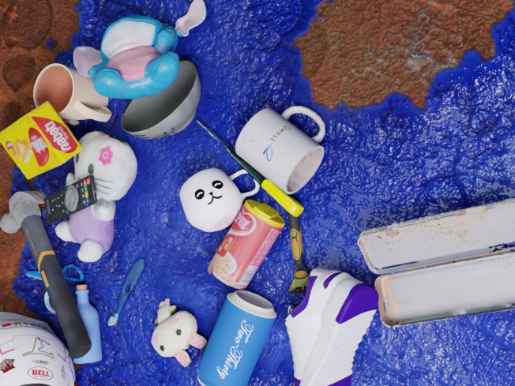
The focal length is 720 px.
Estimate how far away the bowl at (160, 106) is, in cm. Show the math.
Endpoints: (123, 129), (196, 70)
Physical size ≈ 14.5 cm
Size in pixels = √((196 - 123)² + (129 - 70)²) = 94 px
Depth = focal length × physical size / size in pixels = 720 × 14.5 / 94 = 111.1 cm
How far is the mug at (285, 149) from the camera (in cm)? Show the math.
Endpoints: (252, 116), (318, 167)
Physical size ≈ 12.1 cm
Size in pixels = √((318 - 252)² + (167 - 116)²) = 83 px
Depth = focal length × physical size / size in pixels = 720 × 12.1 / 83 = 105.0 cm
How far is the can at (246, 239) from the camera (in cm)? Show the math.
Endpoints: (269, 204), (224, 284)
Physical size ≈ 13.5 cm
Size in pixels = √((269 - 224)² + (284 - 204)²) = 92 px
Depth = focal length × physical size / size in pixels = 720 × 13.5 / 92 = 105.7 cm
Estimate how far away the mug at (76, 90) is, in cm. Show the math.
Endpoints: (36, 78), (111, 116)
Physical size ≈ 13.7 cm
Size in pixels = √((111 - 36)² + (116 - 78)²) = 84 px
Depth = focal length × physical size / size in pixels = 720 × 13.7 / 84 = 117.4 cm
